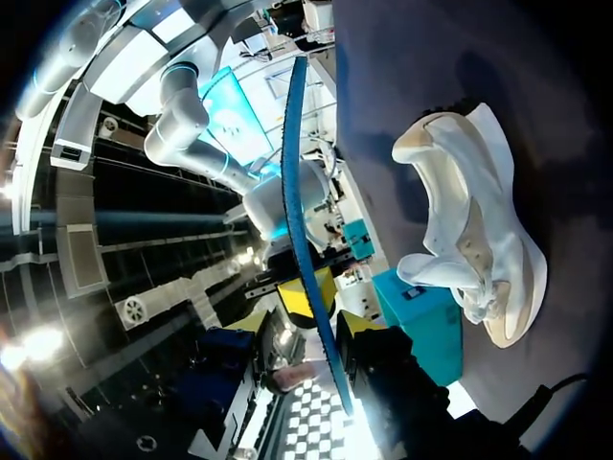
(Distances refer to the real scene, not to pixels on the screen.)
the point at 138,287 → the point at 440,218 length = 4.80 m
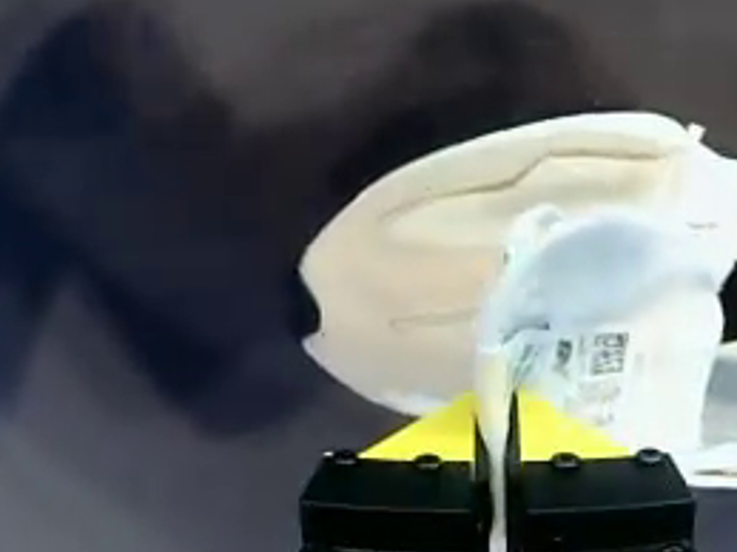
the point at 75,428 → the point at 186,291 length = 0.11 m
